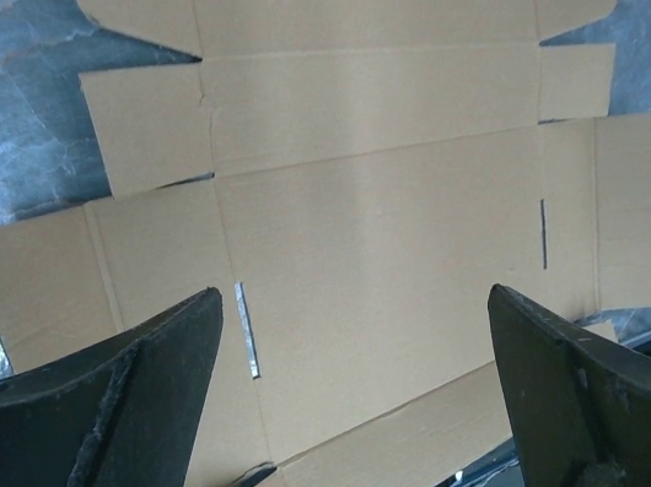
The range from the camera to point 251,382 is 29 centimeters.
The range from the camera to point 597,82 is 36 centimeters.
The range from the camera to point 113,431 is 9 centimeters.
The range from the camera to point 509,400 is 13 centimeters.
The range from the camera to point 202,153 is 26 centimeters.
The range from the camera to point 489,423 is 38 centimeters.
